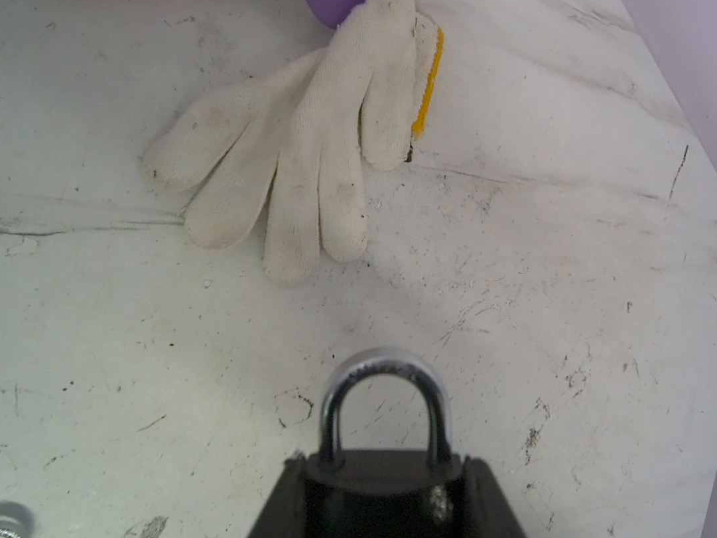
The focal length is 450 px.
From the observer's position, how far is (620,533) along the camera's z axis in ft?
1.442

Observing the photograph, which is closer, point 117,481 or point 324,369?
point 117,481

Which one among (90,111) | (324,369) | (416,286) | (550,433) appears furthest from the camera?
(550,433)

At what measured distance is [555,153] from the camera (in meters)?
0.366

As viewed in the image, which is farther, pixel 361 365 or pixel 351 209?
pixel 351 209

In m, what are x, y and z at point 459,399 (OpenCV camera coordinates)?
(0.074, 0.088, 0.328)

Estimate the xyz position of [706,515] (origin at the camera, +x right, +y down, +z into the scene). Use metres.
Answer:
(0.445, 0.291, 0.563)

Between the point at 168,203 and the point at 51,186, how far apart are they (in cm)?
4.7

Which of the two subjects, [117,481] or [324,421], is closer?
[324,421]

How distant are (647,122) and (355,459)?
48.4 centimetres

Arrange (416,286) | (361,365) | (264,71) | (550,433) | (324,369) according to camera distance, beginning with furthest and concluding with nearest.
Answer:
1. (550,433)
2. (416,286)
3. (324,369)
4. (264,71)
5. (361,365)

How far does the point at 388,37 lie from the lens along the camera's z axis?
0.246m

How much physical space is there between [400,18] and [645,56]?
331 millimetres

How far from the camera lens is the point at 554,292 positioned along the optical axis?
0.373 meters

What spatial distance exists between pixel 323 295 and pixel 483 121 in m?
0.173

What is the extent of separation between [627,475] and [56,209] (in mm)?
513

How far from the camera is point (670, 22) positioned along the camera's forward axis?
0.410 m

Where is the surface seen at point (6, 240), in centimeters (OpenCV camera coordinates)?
(-14.8, -1.2, 20.0)

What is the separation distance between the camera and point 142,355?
227 mm

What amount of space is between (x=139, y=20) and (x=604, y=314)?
419 mm

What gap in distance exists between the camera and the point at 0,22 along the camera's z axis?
19.3cm

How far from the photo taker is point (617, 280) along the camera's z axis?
419mm

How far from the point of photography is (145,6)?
216 millimetres
